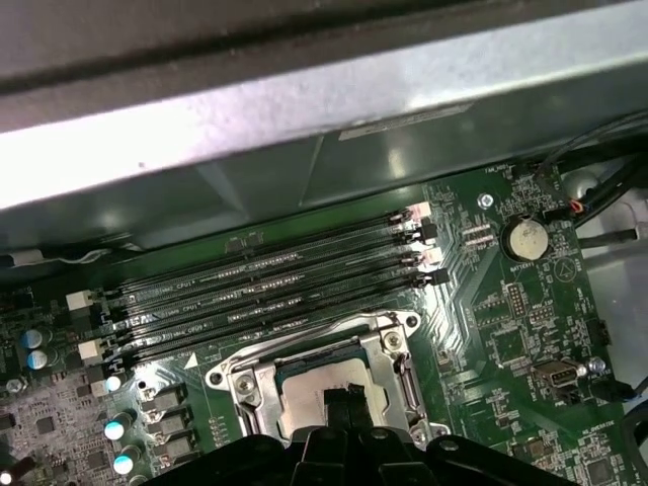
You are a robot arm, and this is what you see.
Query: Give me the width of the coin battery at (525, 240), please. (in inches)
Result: 0.9 in
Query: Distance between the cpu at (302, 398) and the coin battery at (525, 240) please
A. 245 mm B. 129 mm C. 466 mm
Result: B
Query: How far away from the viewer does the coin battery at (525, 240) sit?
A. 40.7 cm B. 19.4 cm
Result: B
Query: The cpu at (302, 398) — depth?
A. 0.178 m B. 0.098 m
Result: A
